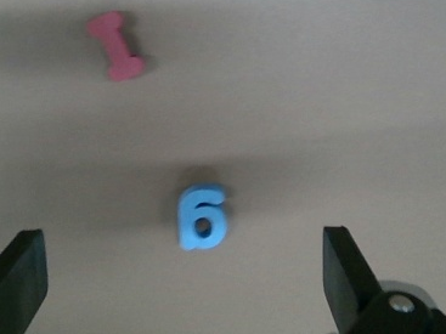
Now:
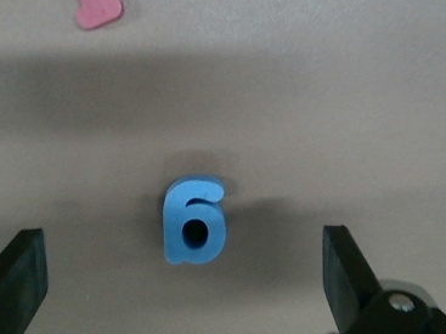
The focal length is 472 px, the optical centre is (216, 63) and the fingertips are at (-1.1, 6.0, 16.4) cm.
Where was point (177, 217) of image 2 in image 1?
[188, 216]
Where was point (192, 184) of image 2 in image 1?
[200, 192]
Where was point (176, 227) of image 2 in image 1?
[188, 224]
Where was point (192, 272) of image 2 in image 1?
[201, 254]
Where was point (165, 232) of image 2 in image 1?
[179, 227]
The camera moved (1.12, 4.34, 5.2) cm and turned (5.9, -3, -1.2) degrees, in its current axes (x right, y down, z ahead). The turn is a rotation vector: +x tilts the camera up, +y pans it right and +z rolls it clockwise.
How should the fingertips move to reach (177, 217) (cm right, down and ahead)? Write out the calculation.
Match in image 1: (188, 216)
Lens distortion: small
Without the rotation = (188, 216) rotated by (-5.9, 3, 1.2) degrees = (208, 271)
Parallax in y = 271 − 217 = 54 px
Pixels from centre = 271 − 63 = 208 px
Depth = (focal length × move down − pixels from centre × move ahead) ÷ parallax = (472 × 4.34 − 208 × 5.2) ÷ 54 = (2048.48 − 1081.6) ÷ 54 = 966.88 ÷ 54 = 17.9 cm
Right of the camera = (x − centre x) × depth ÷ focal length = (177 − 216) × 17.9 ÷ 472 = -1.5 cm
Down from the camera = (y − centre y) × depth ÷ focal length = (217 − 63) × 17.9 ÷ 472 = 5.8 cm
From the fingertips = (right, down, depth) − fingertips = (-1.5, 5.8, 17.9) − (-1.1, 6.0, 16.4) = (-0.4, -0.2, 1.5) cm
Between the fingers? no
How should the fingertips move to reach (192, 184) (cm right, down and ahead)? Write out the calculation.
Match in image 1: (200, 192)
Lens distortion: small
Without the rotation = (200, 192) rotated by (-5.9, 3, 1.2) degrees = (221, 246)
Parallax in y = 246 − 184 = 62 px
Pixels from centre = 246 − 63 = 183 px
Depth = (focal length × move down − pixels from centre × move ahead) ÷ parallax = (472 × 4.34 − 183 × 5.2) ÷ 62 = (2048.48 − 951.6) ÷ 62 = 1096.88 ÷ 62 = 17.7 cm
Right of the camera = (x − centre x) × depth ÷ focal length = (192 − 216) × 17.7 ÷ 472 = -0.9 cm
Down from the camera = (y − centre y) × depth ÷ focal length = (184 − 63) × 17.7 ÷ 472 = 4.5 cm
From the fingertips = (right, down, depth) − fingertips = (-0.9, 4.5, 17.7) − (-1.1, 6.0, 16.4) = (0.2, -1.5, 1.3) cm
Between the fingers? maybe
